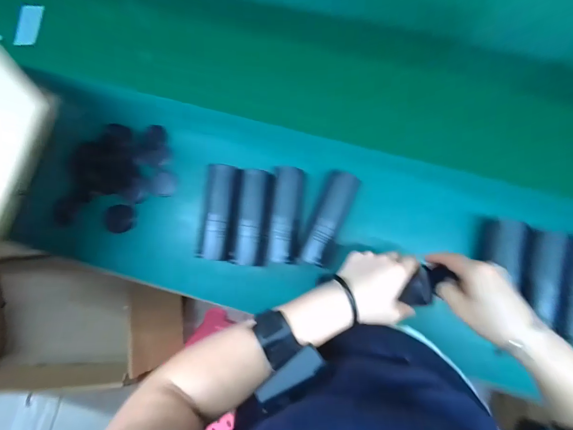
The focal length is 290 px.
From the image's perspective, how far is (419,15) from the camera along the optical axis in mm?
849

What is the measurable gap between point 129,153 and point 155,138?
0.054m

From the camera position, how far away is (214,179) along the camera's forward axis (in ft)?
1.644

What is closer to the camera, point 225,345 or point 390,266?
point 225,345

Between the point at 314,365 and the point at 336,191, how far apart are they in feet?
0.957

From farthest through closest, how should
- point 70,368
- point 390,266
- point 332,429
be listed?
point 70,368 > point 390,266 > point 332,429

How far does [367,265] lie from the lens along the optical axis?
354 mm

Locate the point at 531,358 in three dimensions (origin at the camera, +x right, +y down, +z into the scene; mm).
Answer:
(227, 133, 268)

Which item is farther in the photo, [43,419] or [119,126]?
[43,419]

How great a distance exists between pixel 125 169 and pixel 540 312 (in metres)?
0.733

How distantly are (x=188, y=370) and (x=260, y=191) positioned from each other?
0.292m

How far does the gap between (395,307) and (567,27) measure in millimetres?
1437

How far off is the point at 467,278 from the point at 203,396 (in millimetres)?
294

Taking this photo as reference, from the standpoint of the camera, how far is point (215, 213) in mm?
494

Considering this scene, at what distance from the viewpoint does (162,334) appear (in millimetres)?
939

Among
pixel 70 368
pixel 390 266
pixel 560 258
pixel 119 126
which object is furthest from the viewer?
pixel 70 368

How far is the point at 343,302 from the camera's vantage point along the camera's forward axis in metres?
0.321

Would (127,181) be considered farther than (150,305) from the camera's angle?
No

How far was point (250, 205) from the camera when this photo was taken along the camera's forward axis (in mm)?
491

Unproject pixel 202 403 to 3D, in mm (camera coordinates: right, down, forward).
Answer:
(-76, 170, 262)

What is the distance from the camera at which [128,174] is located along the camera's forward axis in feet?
1.739

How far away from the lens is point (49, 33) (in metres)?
0.635

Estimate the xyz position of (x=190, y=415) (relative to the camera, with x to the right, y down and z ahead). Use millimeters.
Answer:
(-84, 175, 251)
